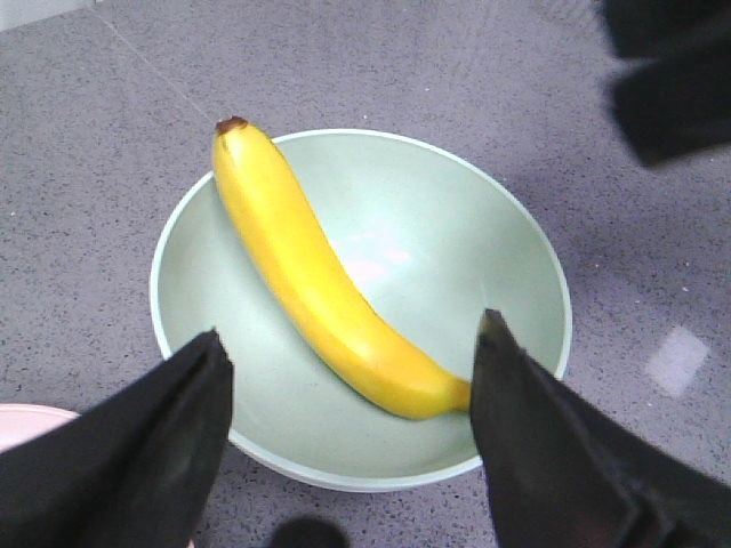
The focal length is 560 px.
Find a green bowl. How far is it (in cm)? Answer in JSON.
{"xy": [435, 242], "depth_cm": 34.6}
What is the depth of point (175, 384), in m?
0.090
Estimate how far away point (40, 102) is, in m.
0.443
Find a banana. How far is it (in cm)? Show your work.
Location: (267, 206)
Endpoints: (212, 146), (432, 416)
Span in pixels = √((432 − 212)² + (416 − 146)²) = 348 px
Physical span ≈ 17.4 cm
Distance = focal length × physical span ÷ span in pixels = 560 × 17.4 ÷ 348 = 28.0 cm
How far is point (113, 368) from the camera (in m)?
0.319
